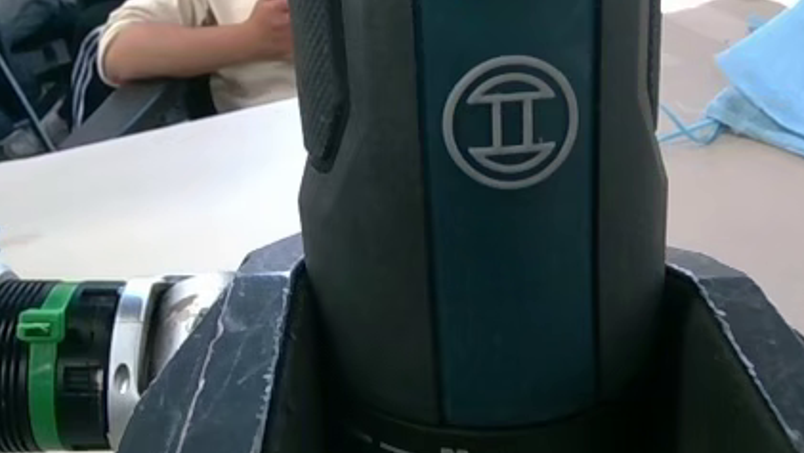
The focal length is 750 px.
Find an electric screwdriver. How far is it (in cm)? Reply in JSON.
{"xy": [472, 100], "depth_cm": 6.4}
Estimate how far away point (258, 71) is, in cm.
103.6
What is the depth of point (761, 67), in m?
0.545
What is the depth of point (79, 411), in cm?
23.6
